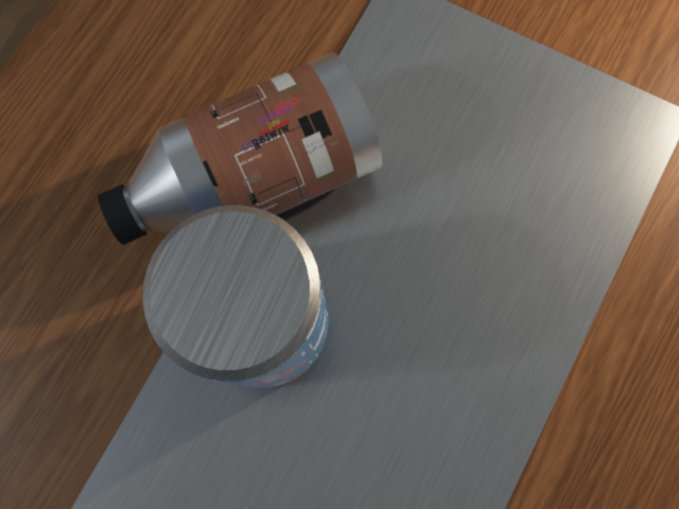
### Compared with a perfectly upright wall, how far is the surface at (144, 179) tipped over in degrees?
52

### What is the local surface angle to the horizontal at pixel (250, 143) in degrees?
12

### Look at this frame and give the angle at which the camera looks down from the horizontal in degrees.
77

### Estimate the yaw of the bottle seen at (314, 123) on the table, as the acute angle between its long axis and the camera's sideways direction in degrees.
25

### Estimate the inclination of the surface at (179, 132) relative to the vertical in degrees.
60

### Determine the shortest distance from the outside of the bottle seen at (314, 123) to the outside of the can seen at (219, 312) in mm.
9

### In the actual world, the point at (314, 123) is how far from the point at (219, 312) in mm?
116

